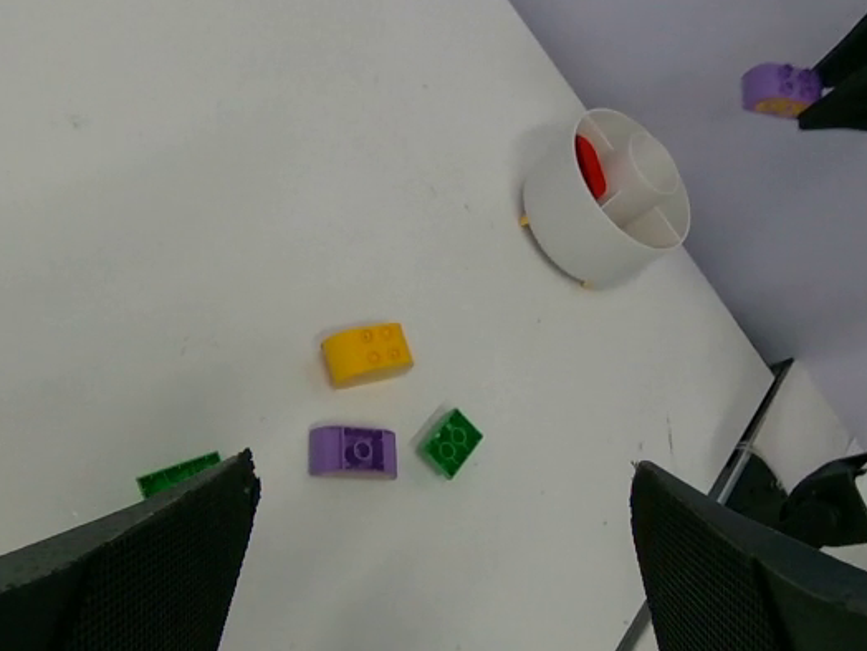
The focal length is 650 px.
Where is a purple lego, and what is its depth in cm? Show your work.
Location: (341, 451)
Edges: (309, 450), (395, 453)
Span in the image = √((395 - 309)² + (453 - 450)²) = 86 px
Physical span ≈ 5.9 cm
Depth = focal length · physical span / span in the image = 650 · 5.9 / 86 = 44.6 cm
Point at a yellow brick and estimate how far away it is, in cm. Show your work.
Location: (363, 355)
Edges: (326, 362), (407, 345)
Span in the image = √((407 - 326)² + (362 - 345)²) = 83 px
Physical span ≈ 5.9 cm
Depth = focal length · physical span / span in the image = 650 · 5.9 / 83 = 46.2 cm
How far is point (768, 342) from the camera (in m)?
0.833
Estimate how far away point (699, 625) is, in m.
0.104
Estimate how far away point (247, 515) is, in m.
0.144
